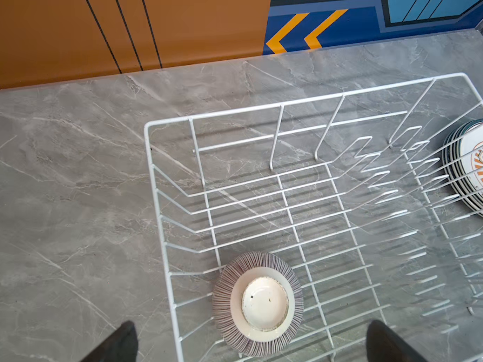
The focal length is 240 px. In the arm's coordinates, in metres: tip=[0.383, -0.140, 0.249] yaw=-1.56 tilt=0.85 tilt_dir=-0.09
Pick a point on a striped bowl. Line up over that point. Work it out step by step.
Striped bowl: at (258, 303)
Spot straight below the gripper: (232, 315)
Gap right in the picture ~ 0.026 m
Gap up in the picture ~ 0.011 m
Picture right, in the arm's axes = (cos(yaw), sin(yaw)) = (cos(-1.56), sin(-1.56)) = (0.011, -1.000)
Picture up, in the arm's axes = (-sin(yaw), cos(yaw)) = (1.000, 0.011)
Move = gap right * picture right + gap up * picture up = 0.026 * (0.011, -1.000) + 0.011 * (1.000, 0.011) = (0.011, -0.026) m
New position = tip + move = (0.383, -0.140) + (0.011, -0.026) = (0.394, -0.166) m
Length of the move = sqrt(0.011**2 + (-0.026)**2) = 0.028 m
Lined up before moving (within 0.02 m)? 0.028 >= 0.02, so no
